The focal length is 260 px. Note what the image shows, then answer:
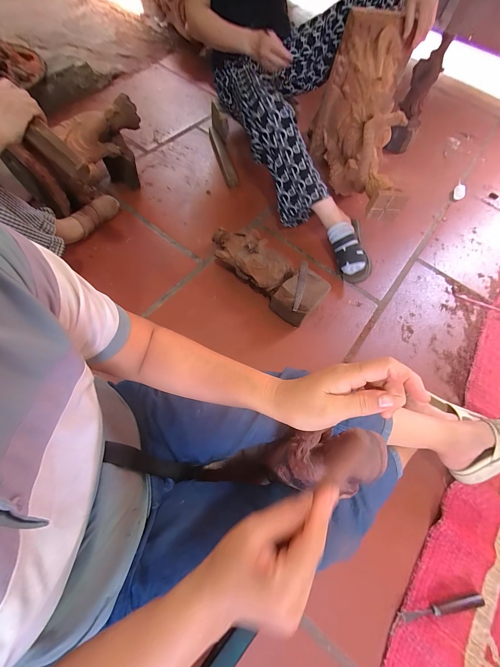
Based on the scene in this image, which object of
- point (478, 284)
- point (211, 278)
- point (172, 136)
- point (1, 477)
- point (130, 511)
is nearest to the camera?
point (1, 477)

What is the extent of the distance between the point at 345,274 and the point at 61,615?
894 millimetres

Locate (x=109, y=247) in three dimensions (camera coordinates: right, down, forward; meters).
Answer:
(-0.432, -0.264, 0.812)

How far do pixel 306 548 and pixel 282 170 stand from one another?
86.4cm

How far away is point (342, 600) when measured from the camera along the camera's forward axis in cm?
53.8

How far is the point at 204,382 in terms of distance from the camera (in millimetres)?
318

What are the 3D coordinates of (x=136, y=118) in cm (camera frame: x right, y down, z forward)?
(-35.6, -67.5, 83.1)

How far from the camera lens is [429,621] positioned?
514 millimetres

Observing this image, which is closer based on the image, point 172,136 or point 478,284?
point 478,284

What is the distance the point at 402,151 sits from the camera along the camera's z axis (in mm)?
1160

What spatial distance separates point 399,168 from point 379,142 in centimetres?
46.8

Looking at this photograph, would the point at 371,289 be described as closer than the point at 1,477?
No

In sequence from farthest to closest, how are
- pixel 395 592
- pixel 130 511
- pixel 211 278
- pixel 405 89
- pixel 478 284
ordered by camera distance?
pixel 405 89, pixel 478 284, pixel 211 278, pixel 395 592, pixel 130 511

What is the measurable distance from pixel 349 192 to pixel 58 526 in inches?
44.82

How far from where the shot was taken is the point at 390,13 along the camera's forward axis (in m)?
0.757

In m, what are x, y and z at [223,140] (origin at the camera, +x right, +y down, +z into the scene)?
(-0.108, -0.791, 1.084)

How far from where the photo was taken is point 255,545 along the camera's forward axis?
21.4 cm

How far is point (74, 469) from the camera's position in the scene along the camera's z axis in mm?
242

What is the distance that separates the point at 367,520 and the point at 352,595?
0.261 meters

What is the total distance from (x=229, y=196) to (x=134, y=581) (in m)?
1.053

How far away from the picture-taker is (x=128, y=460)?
0.345 metres

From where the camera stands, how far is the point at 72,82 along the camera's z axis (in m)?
1.078

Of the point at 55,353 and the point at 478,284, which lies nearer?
the point at 55,353
